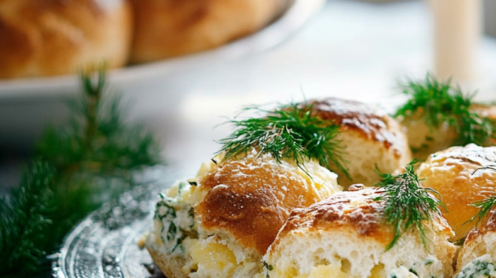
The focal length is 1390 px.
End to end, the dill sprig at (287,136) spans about 43 mm.
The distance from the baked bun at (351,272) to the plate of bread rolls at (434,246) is 32 mm.
